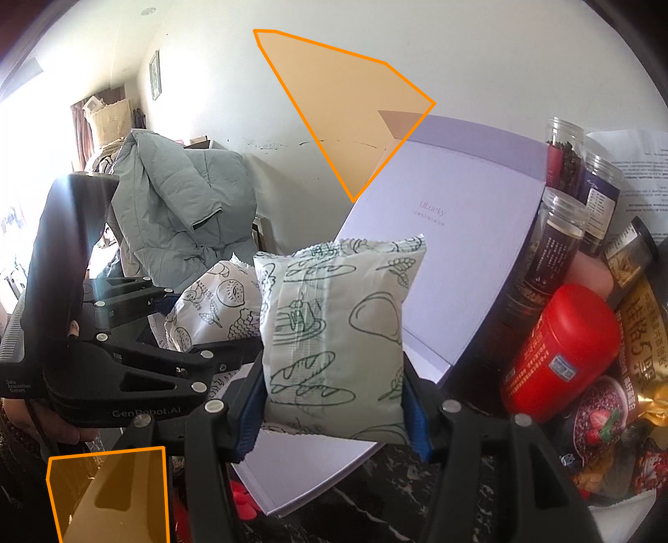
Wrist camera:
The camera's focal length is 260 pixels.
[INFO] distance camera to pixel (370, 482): 20 cm
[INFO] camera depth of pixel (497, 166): 23 cm
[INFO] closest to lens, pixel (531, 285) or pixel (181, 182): Pixel (531, 285)
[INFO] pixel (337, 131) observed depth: 49 cm
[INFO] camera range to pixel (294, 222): 76 cm
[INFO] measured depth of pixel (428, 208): 28 cm
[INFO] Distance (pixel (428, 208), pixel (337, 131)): 34 cm
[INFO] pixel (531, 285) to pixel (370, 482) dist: 26 cm
